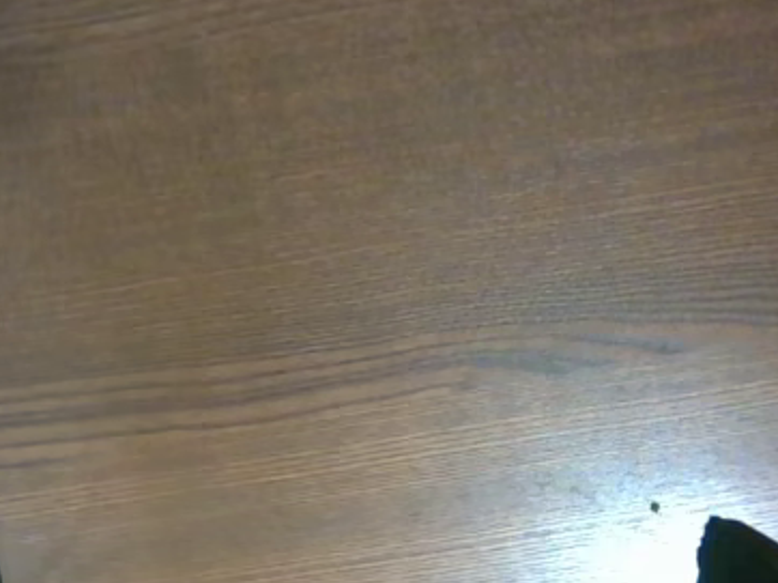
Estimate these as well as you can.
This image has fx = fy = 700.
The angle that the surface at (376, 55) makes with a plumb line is 90 deg.
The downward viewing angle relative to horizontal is 84 deg.
